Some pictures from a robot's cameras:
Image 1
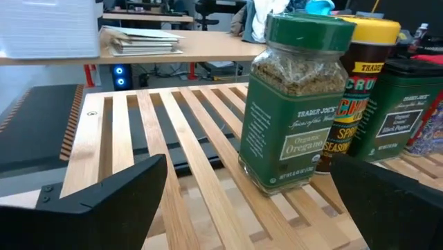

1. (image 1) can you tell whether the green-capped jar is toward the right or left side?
right
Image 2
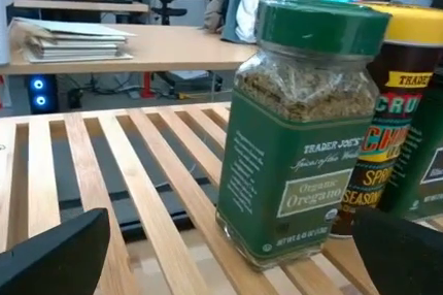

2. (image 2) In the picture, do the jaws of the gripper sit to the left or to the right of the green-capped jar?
left
